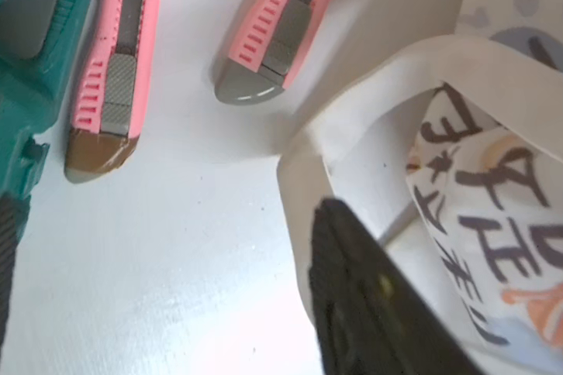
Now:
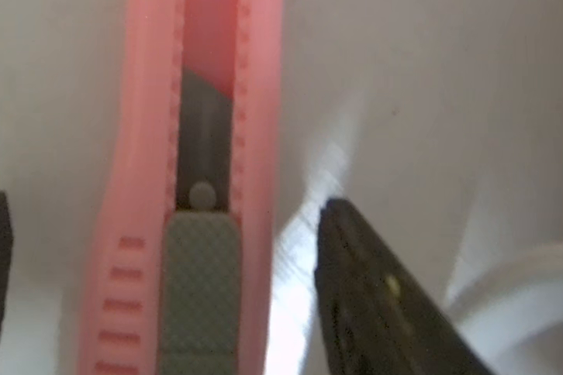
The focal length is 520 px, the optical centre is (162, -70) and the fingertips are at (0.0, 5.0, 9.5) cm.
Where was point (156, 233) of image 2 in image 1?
[284, 2]
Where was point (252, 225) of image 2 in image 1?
[317, 10]
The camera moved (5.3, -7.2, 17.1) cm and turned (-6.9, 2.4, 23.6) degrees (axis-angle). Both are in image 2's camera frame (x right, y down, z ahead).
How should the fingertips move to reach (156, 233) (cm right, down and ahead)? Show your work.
Same point in image 1: (284, 2)
Lens distortion: small
Corrected for the turn = (284, 2) rotated by (6.9, -2.4, -23.6) degrees = (267, -109)
Parallax in y = -109 - 233 = -342 px
Pixels from centre = -109 - (-70) = -39 px
Depth = (focal length * move down - pixels from centre * move ahead) / parallax = (520 * (-7.2) - (-39) * 17.1) / (-342) = (-3744 - (-666.9)) / (-342) = -3077.1 / (-342) = 9.0 cm
Right of the camera ~ -0.1 cm
Down from the camera ~ 4.9 cm
Offset = (right, down, depth) - fingertips = (-0.1, 4.9, 9.0) - (0.0, 5.0, 9.5) = (-0.1, -0.1, -0.5) cm
Between the fingers? yes
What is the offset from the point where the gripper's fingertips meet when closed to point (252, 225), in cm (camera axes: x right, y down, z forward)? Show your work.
Same point in image 1: (317, 10)
Lens distortion: small
Corrected for the turn = (317, 10) rotated by (6.9, -2.4, -23.6) degrees = (300, -115)
Parallax in y = -115 - 225 = -340 px
Pixels from centre = -115 - (-70) = -45 px
Depth = (focal length * move down - pixels from centre * move ahead) / parallax = (520 * (-7.2) - (-45) * 17.1) / (-340) = (-3744 - (-769.5)) / (-340) = -2974.5 / (-340) = 8.7 cm
Right of the camera ~ 1.5 cm
Down from the camera ~ 4.7 cm
Offset = (right, down, depth) - fingertips = (1.5, 4.7, 8.7) - (0.0, 5.0, 9.5) = (1.5, -0.3, -0.8) cm
Between the fingers? yes
